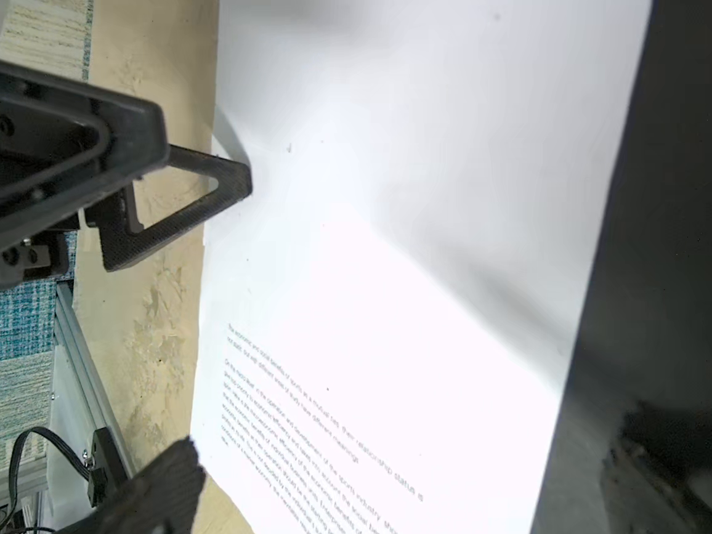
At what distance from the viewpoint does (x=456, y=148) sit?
0.398 ft

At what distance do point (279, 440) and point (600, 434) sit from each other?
0.511 feet

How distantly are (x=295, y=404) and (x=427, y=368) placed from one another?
8.5 cm

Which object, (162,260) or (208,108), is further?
(162,260)

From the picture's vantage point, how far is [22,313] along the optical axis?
575 millimetres

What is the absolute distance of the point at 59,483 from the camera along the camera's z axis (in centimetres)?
60.5

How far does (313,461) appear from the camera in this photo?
19.4 cm

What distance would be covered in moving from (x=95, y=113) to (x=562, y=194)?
127mm

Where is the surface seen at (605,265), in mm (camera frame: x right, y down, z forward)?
(60, 0, 94)

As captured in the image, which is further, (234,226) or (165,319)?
(165,319)

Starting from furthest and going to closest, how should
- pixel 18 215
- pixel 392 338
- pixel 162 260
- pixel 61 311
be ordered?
pixel 61 311
pixel 162 260
pixel 392 338
pixel 18 215

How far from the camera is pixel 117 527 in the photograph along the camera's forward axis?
78 mm

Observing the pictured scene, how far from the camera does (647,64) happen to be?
0.083 metres

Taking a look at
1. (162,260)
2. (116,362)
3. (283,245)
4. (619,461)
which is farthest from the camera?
(116,362)

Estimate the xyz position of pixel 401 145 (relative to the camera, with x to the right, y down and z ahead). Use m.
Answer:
(0.016, -0.039, 0.137)

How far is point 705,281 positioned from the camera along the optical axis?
0.080 m

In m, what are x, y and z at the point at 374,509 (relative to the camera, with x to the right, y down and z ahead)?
(0.008, 0.086, 0.167)

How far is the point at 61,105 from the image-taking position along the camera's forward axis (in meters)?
0.120

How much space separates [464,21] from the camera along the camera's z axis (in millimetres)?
114

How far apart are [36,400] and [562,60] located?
0.769 m

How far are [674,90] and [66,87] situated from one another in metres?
0.150

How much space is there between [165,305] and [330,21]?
0.753 feet

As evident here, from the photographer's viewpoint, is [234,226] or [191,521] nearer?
[191,521]
